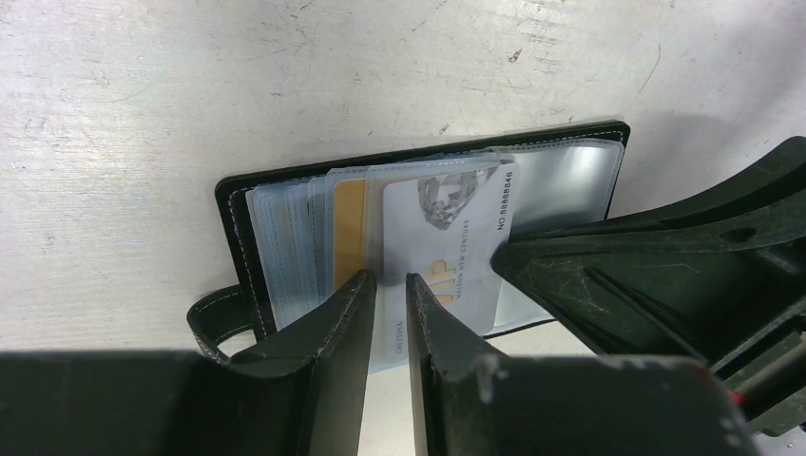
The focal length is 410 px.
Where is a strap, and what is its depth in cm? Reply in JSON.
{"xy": [220, 317], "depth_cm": 14.7}
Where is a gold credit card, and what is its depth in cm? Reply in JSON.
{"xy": [348, 190], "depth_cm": 13.5}
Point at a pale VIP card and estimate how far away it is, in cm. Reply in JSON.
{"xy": [449, 209], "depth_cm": 15.0}
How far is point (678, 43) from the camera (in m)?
0.159
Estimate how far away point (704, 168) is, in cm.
20.5
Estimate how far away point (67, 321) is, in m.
0.133
